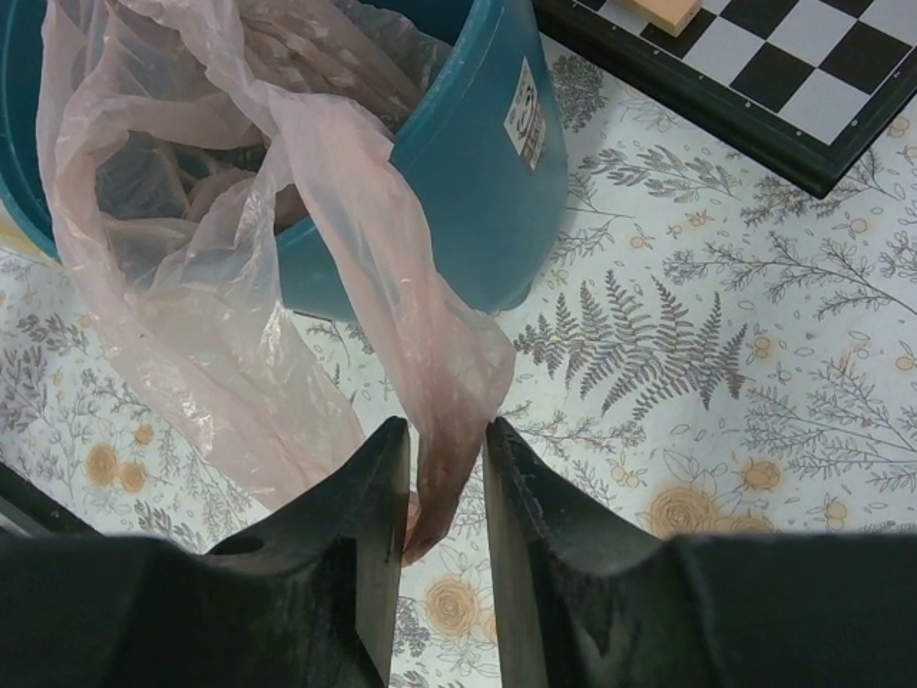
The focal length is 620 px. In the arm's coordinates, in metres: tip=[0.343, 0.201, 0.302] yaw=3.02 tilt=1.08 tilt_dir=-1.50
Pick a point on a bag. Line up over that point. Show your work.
Bag: pixel (149, 142)
Going straight down, the gripper lands at: (445, 427)
Gap right in the image ≈ -0.134 m
Gap up in the image ≈ 0.115 m
Image right, in the arm's axes = (cos(yaw), sin(yaw)) = (cos(3.02), sin(3.02)) = (-0.993, 0.121)
Image up, in the arm's axes = (-sin(yaw), cos(yaw)) = (-0.121, -0.993)
Move = gap right × image right + gap up × image up = -0.134 × (-0.993, 0.121) + 0.115 × (-0.121, -0.993) = (0.119, -0.130) m
Goal = tip + move = (0.343, 0.201) + (0.119, -0.130) = (0.462, 0.071) m
Length of the move = √(0.119² + (-0.130)²) = 0.176 m
Lined up before moving (within 0.02 m)? 0.176 ≥ 0.02, so no
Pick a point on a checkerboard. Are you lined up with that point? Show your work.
Checkerboard: pixel (820, 63)
Going straight down, the gripper lands at: (445, 427)
Gap right in the image ≈ 0.148 m
Gap up in the image ≈ 0.227 m
Image right, in the arm's axes = (cos(yaw), sin(yaw)) = (cos(3.02), sin(3.02)) = (-0.993, 0.121)
Image up, in the arm's axes = (-sin(yaw), cos(yaw)) = (-0.121, -0.993)
Move = gap right × image right + gap up × image up = 0.148 × (-0.993, 0.121) + 0.227 × (-0.121, -0.993) = (-0.174, -0.208) m
Goal = tip + move = (0.343, 0.201) + (-0.174, -0.208) = (0.169, -0.007) m
Length of the move = √((-0.174)² + (-0.208)²) = 0.271 m
Lined up (within 0.02 m)? 0.271 ≥ 0.02, so no
